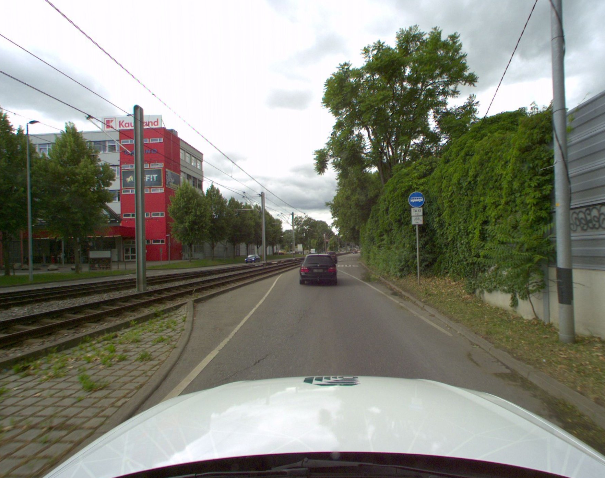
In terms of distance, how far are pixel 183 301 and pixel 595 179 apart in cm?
941

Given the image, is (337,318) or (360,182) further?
(360,182)

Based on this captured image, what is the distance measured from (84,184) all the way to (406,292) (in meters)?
29.4

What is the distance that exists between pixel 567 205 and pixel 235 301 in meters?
8.62

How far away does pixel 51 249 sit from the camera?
2371 inches

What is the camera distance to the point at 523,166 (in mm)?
5754

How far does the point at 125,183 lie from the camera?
59.1 m

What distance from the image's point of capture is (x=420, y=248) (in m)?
13.6

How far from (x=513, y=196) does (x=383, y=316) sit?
3.71 metres

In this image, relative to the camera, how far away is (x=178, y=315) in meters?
8.09

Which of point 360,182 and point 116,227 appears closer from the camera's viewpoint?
point 360,182

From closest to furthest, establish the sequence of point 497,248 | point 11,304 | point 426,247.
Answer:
point 497,248 < point 11,304 < point 426,247

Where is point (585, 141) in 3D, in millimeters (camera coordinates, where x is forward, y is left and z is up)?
(4759, -4267, 1458)

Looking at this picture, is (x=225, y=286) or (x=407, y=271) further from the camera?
(x=407, y=271)

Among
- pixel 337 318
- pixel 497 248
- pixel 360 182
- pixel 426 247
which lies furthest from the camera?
pixel 360 182

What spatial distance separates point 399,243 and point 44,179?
28.6 meters

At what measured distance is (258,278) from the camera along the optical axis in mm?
17668

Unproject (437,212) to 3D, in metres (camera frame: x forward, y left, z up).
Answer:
(11.52, -4.83, 0.93)

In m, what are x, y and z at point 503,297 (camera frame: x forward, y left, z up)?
(7.17, -4.56, -1.30)

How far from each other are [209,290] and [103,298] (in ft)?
11.5

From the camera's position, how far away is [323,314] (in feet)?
26.8

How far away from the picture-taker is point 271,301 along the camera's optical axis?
33.6ft

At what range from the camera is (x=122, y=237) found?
58656 millimetres
